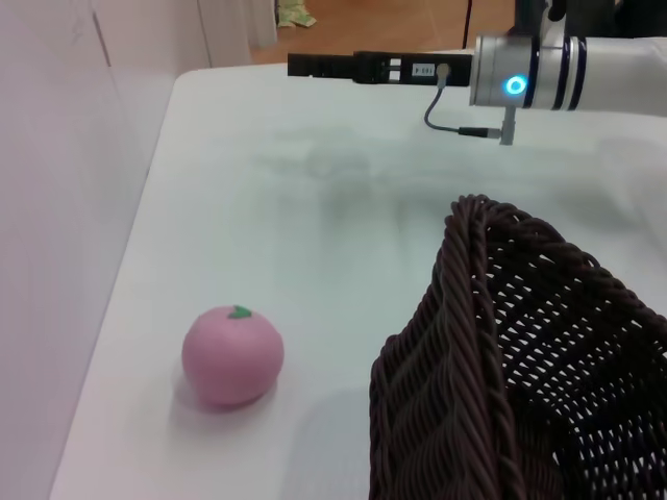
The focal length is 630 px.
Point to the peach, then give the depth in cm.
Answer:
(232, 356), 38.3 cm

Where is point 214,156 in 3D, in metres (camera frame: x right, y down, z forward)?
(-0.110, -0.094, 0.620)

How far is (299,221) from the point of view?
1.788ft

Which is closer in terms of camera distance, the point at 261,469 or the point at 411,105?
the point at 261,469

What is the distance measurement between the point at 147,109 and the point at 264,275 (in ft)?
0.73

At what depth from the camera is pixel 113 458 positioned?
39.5 cm

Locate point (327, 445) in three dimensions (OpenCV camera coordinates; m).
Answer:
(0.001, 0.119, 0.392)

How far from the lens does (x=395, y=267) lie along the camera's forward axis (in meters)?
0.50

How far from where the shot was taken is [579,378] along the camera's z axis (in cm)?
36.9

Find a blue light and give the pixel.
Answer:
(515, 86)

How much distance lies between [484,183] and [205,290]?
0.26 m

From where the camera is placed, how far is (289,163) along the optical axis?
0.61 meters

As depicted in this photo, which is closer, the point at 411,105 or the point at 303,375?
the point at 303,375

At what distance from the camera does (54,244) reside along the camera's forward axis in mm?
403

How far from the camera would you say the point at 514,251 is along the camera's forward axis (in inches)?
13.55

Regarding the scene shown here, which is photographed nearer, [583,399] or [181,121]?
[583,399]

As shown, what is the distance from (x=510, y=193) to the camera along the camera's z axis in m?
0.56

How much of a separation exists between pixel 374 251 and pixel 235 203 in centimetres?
13.9

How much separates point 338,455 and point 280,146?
0.34 meters
